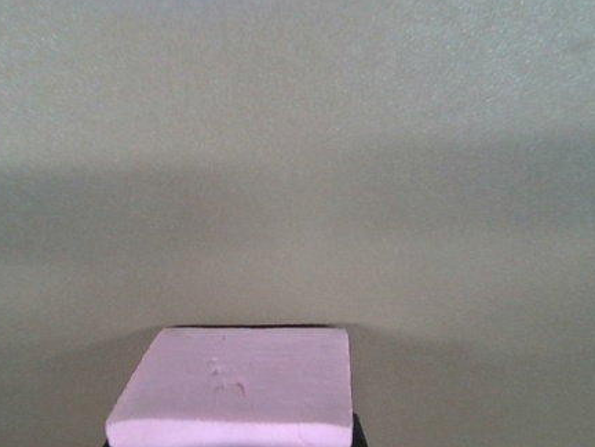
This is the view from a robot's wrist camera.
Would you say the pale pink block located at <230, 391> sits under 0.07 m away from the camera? no
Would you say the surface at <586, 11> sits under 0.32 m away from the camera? yes
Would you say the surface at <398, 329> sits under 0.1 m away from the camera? no
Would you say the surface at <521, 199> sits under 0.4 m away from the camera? yes
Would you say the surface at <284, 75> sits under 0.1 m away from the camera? no
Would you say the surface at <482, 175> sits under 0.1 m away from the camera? no
